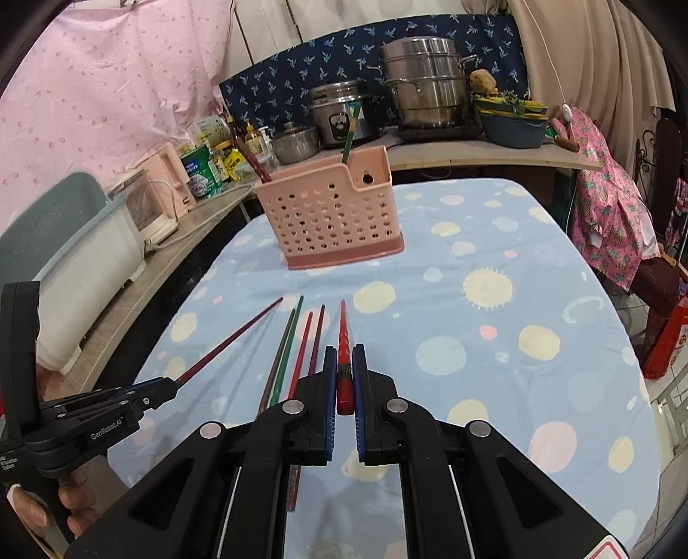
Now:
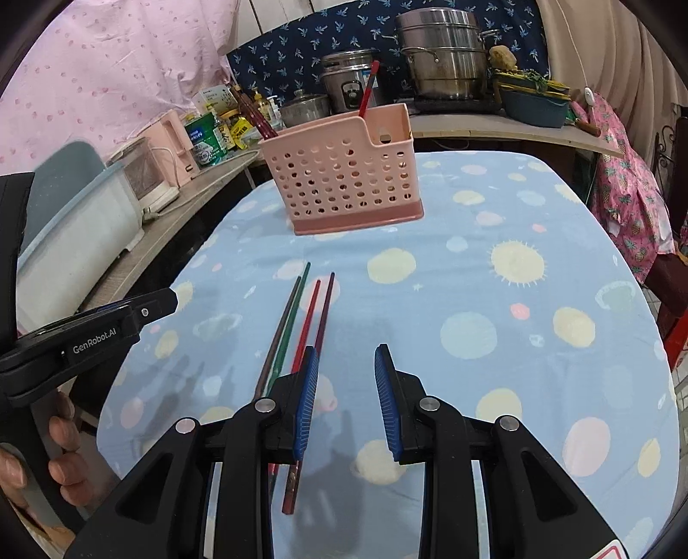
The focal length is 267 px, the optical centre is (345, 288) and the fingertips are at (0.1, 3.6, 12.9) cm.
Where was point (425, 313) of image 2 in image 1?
[403, 338]
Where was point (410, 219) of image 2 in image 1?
[391, 253]
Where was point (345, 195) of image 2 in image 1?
[332, 234]
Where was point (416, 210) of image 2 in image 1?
[396, 244]
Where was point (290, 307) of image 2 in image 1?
[286, 336]
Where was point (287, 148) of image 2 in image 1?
[279, 192]
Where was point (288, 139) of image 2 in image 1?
[280, 185]
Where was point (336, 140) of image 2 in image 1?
[322, 186]
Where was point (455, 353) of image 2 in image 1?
[428, 372]
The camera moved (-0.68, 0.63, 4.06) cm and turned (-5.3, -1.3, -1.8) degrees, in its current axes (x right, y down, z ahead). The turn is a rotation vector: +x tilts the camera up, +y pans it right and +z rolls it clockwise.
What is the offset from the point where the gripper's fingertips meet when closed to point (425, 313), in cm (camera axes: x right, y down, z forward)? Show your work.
Match in image 1: (403, 338)
Lens distortion: small
With the camera's turn undone = (403, 338) rotated by (5.3, 1.3, 1.8) degrees = (407, 315)
Shift in x = 407 − 425 = -18 px
Pixels from centre = 407 − 345 = 62 px
Depth = (focal length × move right − pixels from centre × move ahead) ÷ shift = (267 × (-0.68) − 62 × 4.06) ÷ (-18) = (-181.56 − 251.72) ÷ (-18) = -433.28 ÷ (-18) = 24.1 cm
Right of the camera ≈ 7.4 cm
Down from the camera ≈ 2.3 cm
Offset = (right, down, depth) − fingertips = (7.4, 2.3, 24.1) − (0.1, 3.6, 12.9) = (7.3, -1.3, 11.2) cm
Between the fingers? no
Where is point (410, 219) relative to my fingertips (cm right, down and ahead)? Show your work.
Match in image 1: (391, 253)
Lens distortion: too large to triangulate
Depth ≈ 33.6 cm
Right of the camera ≈ 8.4 cm
Down from the camera ≈ -9.2 cm
Offset = (right, down, depth) − fingertips = (8.4, -9.2, 33.6) − (0.1, 3.6, 12.9) = (8.3, -12.8, 20.7) cm
Between the fingers? no
